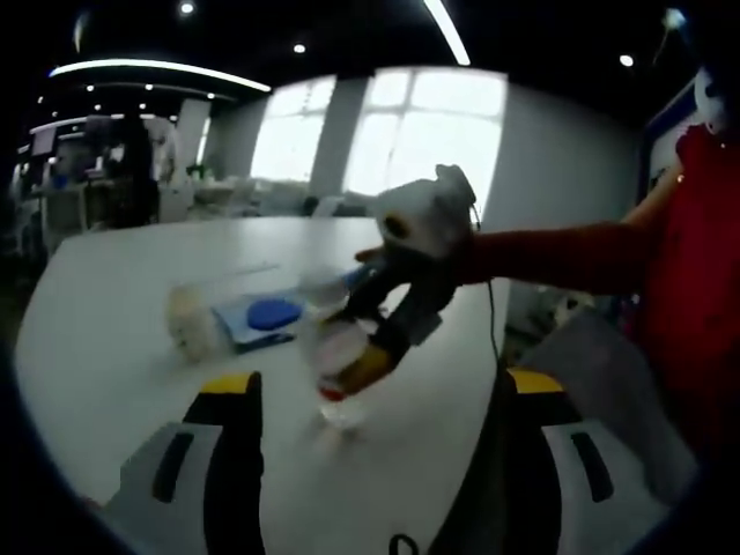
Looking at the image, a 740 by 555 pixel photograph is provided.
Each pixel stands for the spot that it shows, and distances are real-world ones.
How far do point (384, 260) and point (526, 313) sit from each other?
6.964 feet

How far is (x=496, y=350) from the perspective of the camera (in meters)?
0.43

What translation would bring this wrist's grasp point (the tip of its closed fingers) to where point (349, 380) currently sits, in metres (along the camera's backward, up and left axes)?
(-0.053, -0.035, 0.021)

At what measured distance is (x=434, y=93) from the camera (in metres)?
2.21

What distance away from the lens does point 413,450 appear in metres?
0.21

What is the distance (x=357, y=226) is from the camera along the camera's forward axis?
1.51 metres

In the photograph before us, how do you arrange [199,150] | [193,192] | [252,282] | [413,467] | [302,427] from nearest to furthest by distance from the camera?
[413,467]
[302,427]
[252,282]
[193,192]
[199,150]

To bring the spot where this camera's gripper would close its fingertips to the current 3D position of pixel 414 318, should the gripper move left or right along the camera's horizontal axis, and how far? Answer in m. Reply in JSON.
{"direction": "right", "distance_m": 0.030}

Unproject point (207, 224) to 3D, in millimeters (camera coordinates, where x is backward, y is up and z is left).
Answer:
(-834, 195, 723)

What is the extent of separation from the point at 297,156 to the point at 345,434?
3852 mm

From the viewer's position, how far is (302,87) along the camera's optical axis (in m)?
3.10

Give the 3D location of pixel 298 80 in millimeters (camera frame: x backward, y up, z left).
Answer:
(-3097, 3275, 1389)

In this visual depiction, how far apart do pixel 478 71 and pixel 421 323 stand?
9.750 feet

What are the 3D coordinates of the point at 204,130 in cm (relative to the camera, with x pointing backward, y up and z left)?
(-371.2, 313.2, 389.8)

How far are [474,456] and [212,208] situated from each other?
313.7 centimetres

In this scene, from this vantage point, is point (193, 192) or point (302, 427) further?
point (193, 192)

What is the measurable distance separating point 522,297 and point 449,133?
5.944ft

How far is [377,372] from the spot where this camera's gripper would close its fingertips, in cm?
6.0

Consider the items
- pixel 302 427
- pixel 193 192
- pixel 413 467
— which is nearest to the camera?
pixel 413 467

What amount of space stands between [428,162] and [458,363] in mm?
2472

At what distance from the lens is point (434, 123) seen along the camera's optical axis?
230.0cm

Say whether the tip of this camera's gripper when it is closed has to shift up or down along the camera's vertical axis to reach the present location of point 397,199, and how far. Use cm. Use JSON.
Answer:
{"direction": "up", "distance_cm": 10.7}

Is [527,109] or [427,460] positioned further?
[527,109]

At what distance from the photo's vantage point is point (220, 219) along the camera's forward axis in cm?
227.2

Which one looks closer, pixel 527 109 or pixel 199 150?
pixel 527 109

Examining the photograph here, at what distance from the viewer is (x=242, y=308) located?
36.6cm

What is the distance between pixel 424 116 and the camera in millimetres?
2333
